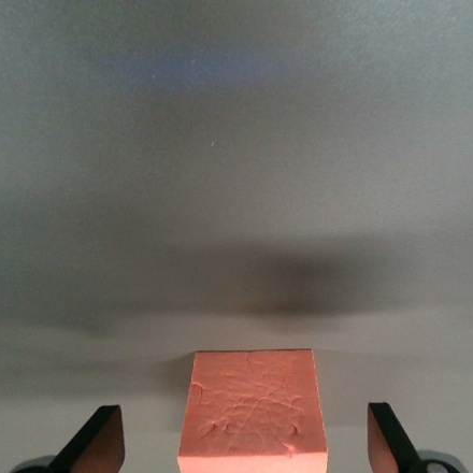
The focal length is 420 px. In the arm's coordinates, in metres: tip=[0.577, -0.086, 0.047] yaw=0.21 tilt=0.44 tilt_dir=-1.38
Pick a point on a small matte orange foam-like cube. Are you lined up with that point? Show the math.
Small matte orange foam-like cube: at (253, 457)
Going straight down, the gripper lands at: (251, 320)
Offset right in the picture ~ 0.002 m
Offset up in the picture ~ -0.024 m
Picture right, in the arm's axes = (cos(yaw), sin(yaw)) = (cos(0.21), sin(0.21)) = (0.978, 0.208)
Picture up, in the arm's axes = (-sin(yaw), cos(yaw)) = (-0.208, 0.978)
Move = offset right * picture right + offset up * picture up = 0.002 * (0.978, 0.208) + (-0.024) * (-0.208, 0.978) = (0.007, -0.023) m
Target = tip + move = (0.577, -0.086) + (0.007, -0.023) = (0.584, -0.109) m
Distance to move = sqrt(0.007**2 + (-0.023)**2) = 0.024 m
Lined up (within 0.02 m)? 0.024 >= 0.02, so no
